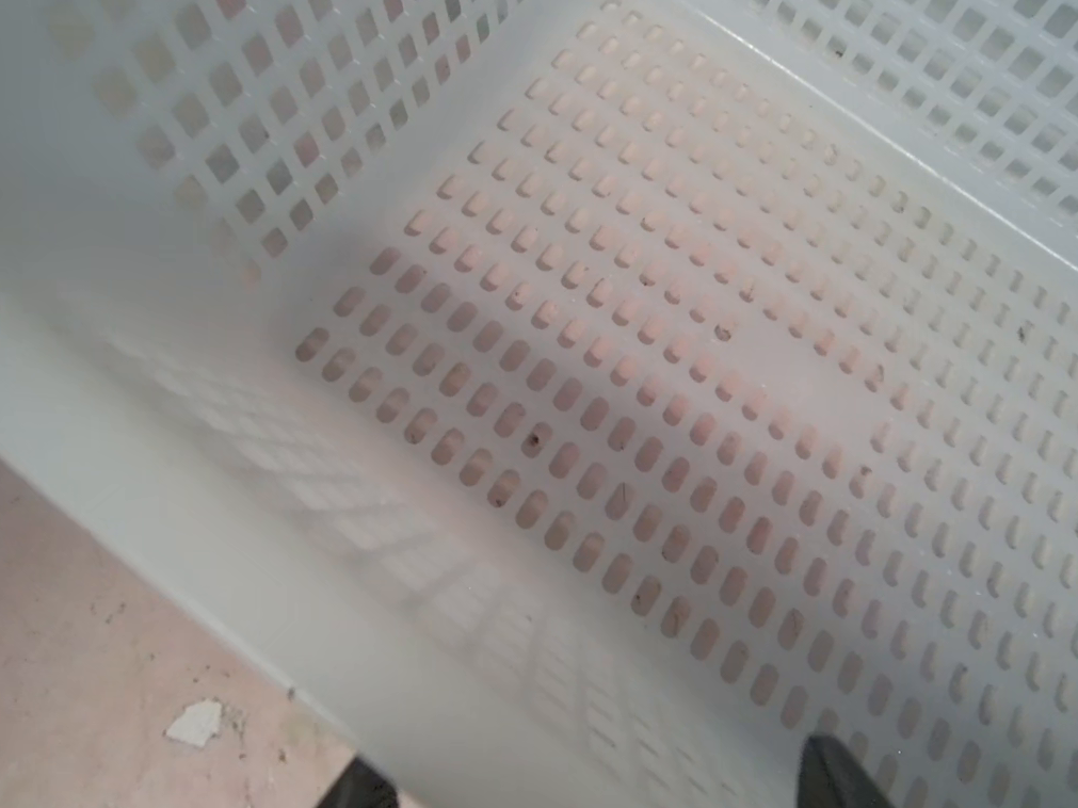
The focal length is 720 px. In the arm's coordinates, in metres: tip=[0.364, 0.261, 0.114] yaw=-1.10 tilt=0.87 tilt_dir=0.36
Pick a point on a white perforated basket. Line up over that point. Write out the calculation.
White perforated basket: at (707, 216)
Going straight down, the gripper lands at: (527, 737)
Error right in the image ≈ 0.056 m
Error up in the image ≈ 0.147 m
Image right, in the arm's axes = (cos(yaw), sin(yaw)) = (cos(-1.10), sin(-1.10)) = (0.454, -0.891)
Image up, in the arm's axes = (-sin(yaw), cos(yaw)) = (0.891, 0.454)
Move = error right × image right + error up × image up = 0.056 × (0.454, -0.891) + 0.147 × (0.891, 0.454) = (0.156, 0.017) m
Target = tip + move = (0.364, 0.261) + (0.156, 0.017) = (0.520, 0.278) m
Distance to move = √(0.156² + 0.017²) = 0.157 m
Lined up to begin with (within 0.02 m)? 0.157 ≥ 0.02, so no
